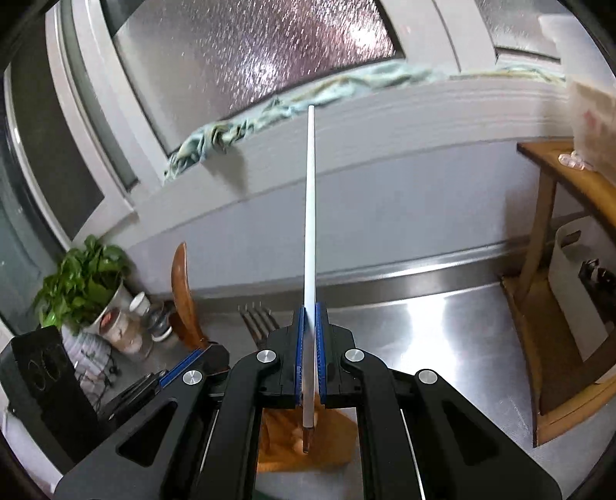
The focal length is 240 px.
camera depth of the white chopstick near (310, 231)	13 centimeters
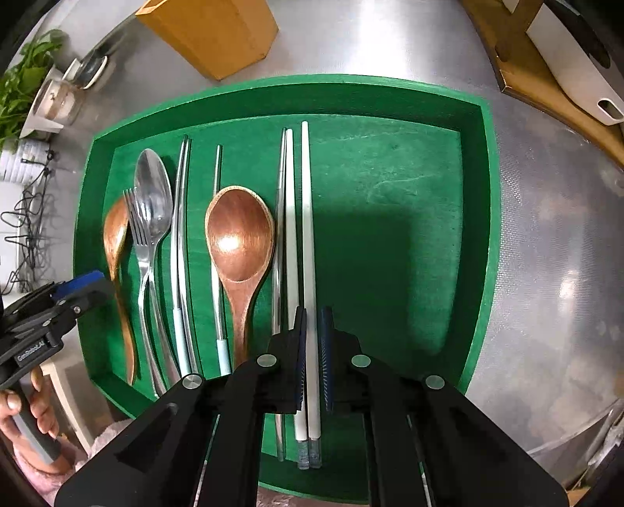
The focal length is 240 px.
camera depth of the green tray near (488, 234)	9 centimeters
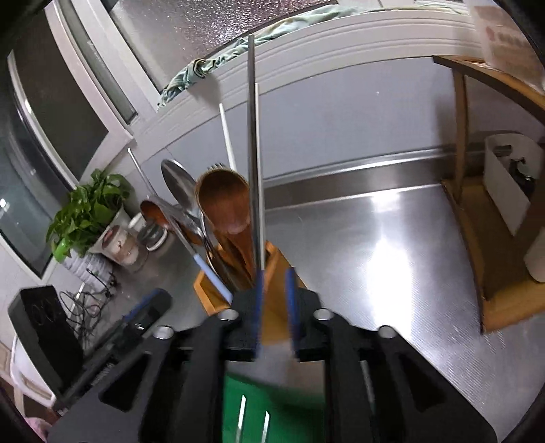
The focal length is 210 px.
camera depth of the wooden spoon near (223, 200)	16 centimeters
